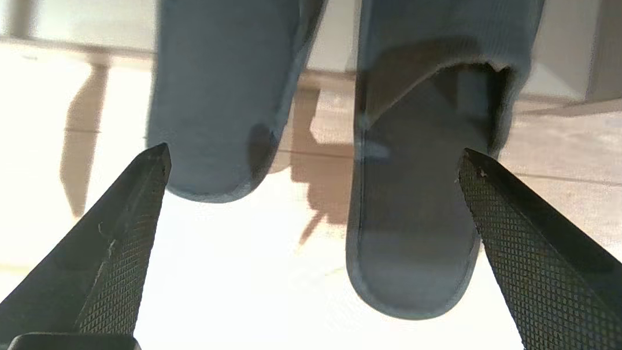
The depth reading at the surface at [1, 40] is 8.9 inches.
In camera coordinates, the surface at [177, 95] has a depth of 8.2 inches.
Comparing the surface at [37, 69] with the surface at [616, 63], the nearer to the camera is the surface at [616, 63].
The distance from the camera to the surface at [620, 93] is 9.3 inches.
